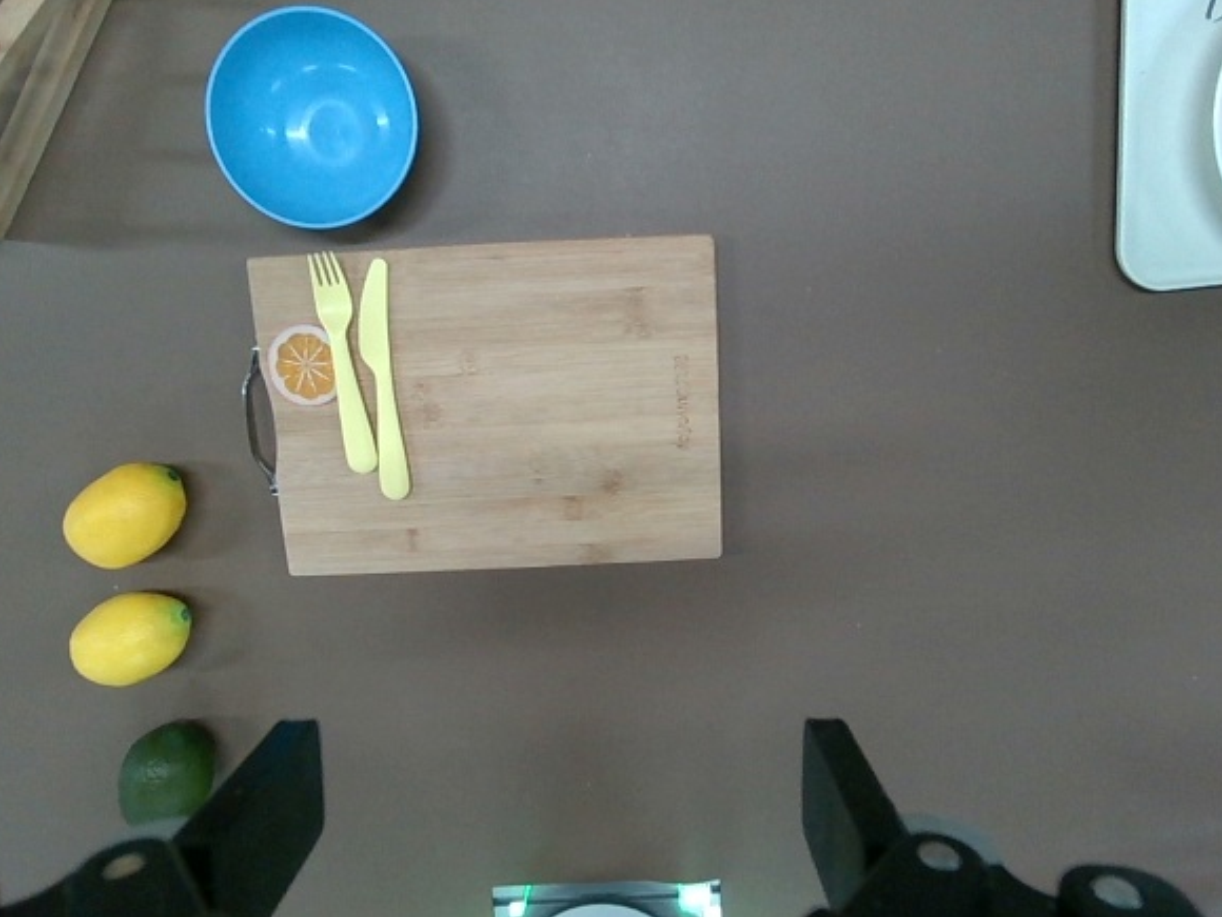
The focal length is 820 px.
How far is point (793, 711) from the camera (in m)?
0.653
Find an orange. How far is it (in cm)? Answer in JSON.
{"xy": [302, 361], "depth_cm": 58.1}
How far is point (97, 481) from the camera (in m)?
0.573
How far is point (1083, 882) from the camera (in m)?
0.097
